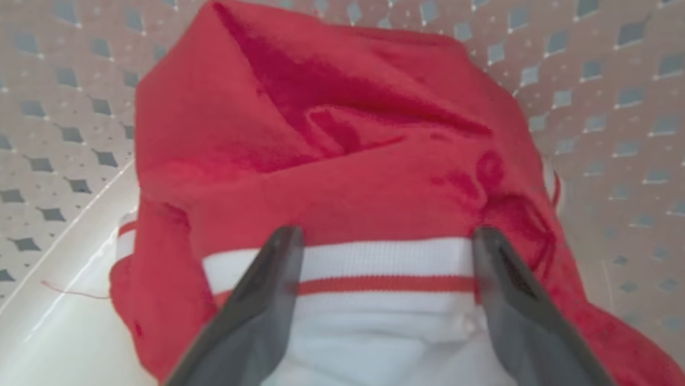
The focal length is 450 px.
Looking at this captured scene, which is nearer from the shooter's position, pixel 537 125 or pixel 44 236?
pixel 537 125

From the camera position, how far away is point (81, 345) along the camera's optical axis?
0.18 metres

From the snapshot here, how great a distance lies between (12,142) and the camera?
143mm

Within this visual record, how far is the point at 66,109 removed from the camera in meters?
0.15

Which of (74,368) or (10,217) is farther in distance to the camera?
(74,368)

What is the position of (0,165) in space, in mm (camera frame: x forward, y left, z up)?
(144, 102, 8)

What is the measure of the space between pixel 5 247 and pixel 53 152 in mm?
38

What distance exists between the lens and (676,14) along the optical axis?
84mm

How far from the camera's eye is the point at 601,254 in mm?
139

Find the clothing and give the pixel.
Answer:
(328, 115)

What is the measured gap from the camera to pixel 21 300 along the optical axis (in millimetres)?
176

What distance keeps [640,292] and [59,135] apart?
191 mm

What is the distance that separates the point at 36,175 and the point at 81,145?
1.6 cm

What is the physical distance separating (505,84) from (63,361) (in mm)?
191

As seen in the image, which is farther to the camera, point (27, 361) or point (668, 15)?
point (27, 361)

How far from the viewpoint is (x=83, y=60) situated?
0.471ft

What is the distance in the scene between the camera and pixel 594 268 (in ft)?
0.46

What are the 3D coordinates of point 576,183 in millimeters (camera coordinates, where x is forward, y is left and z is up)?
(136, -76, 3)
